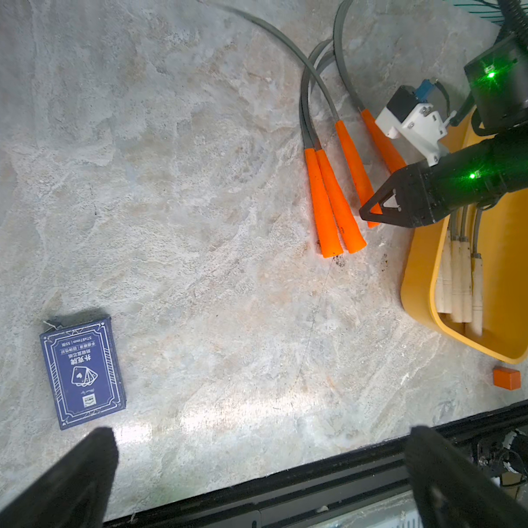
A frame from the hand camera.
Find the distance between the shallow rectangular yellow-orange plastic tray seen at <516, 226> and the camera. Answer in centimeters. 55.5 cm
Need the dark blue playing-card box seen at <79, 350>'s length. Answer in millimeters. 89 mm
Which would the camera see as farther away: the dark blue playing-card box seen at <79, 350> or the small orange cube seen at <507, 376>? the small orange cube
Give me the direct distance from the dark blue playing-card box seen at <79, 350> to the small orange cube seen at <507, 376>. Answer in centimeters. 68.5 cm
